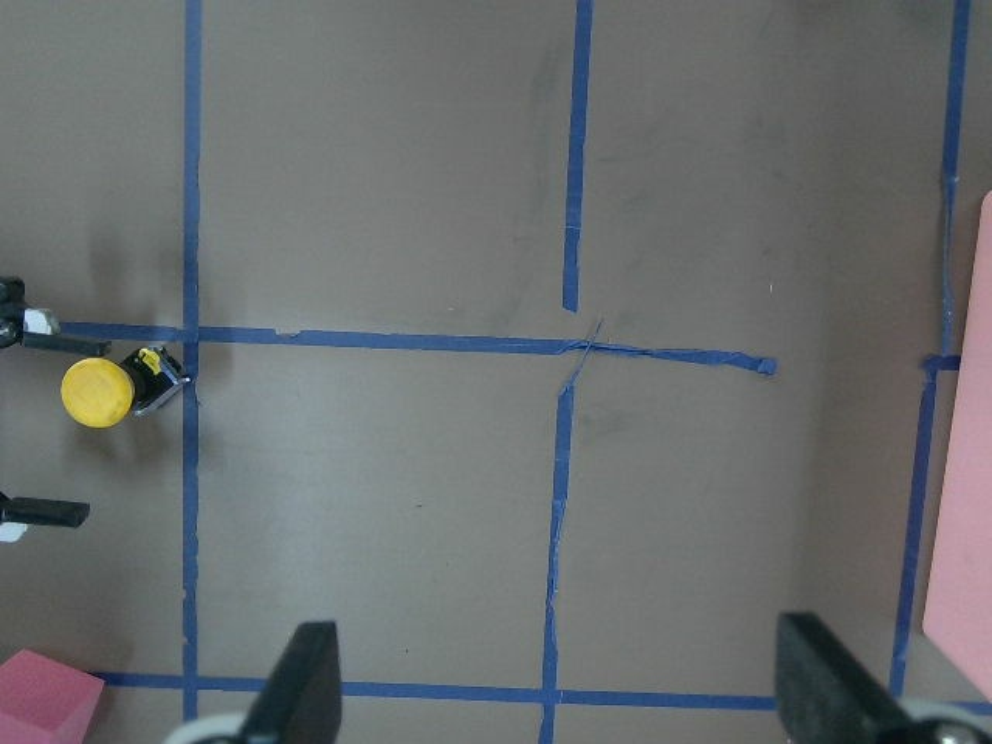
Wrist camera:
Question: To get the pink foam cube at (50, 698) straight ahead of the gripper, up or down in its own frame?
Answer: down

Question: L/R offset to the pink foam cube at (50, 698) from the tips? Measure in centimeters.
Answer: left: 29.8 cm

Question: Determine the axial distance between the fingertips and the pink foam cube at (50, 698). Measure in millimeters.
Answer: 271 mm

